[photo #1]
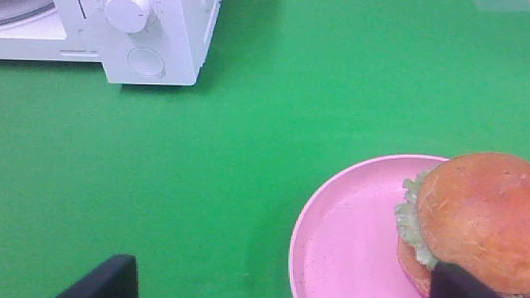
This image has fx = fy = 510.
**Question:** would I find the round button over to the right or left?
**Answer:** left

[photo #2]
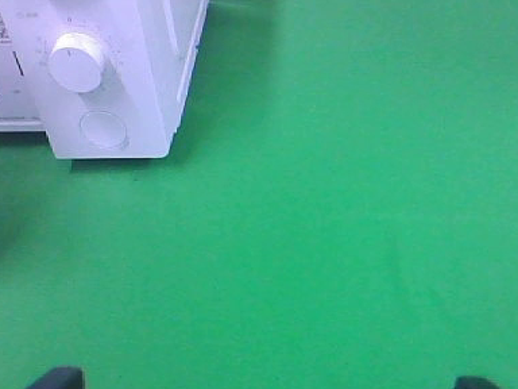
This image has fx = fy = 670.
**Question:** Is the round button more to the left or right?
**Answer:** left

